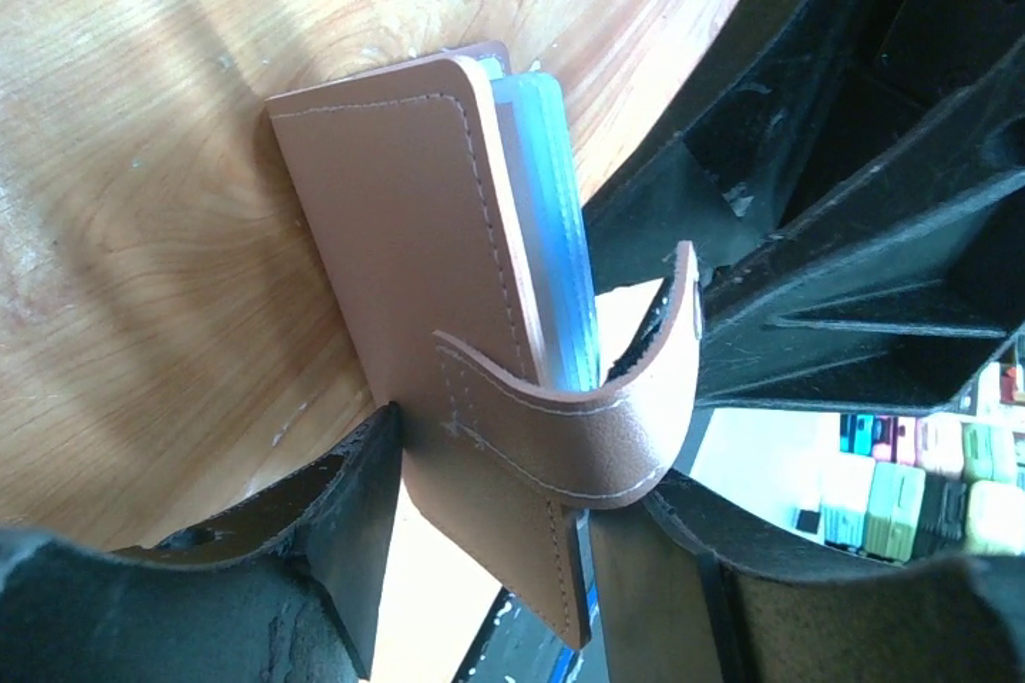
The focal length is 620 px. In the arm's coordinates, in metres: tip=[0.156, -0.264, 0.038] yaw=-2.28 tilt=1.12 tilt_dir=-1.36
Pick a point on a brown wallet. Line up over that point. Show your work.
Brown wallet: pixel (526, 454)
Going straight down, the gripper lands at: (393, 401)
Error right in the picture ≈ -0.036 m, after correcting for the viewing angle (in raw pixels, the point is right of the landing spot)
Error up in the picture ≈ 0.005 m, after correcting for the viewing angle (in raw pixels, the point is below the landing spot)
Picture right, in the arm's axes = (cos(yaw), sin(yaw)) = (cos(-2.28), sin(-2.28)) = (-0.651, -0.759)
Picture up, in the arm's axes = (-sin(yaw), cos(yaw)) = (0.759, -0.651)
Move = error right × picture right + error up × picture up = -0.036 × (-0.651, -0.759) + 0.005 × (0.759, -0.651) = (0.027, 0.024) m
New position = tip + move = (0.156, -0.264) + (0.027, 0.024) = (0.183, -0.240) m
Distance to move = √(0.027² + 0.024²) = 0.036 m
Lined up before moving (within 0.02 m)? 0.036 ≥ 0.02, so no
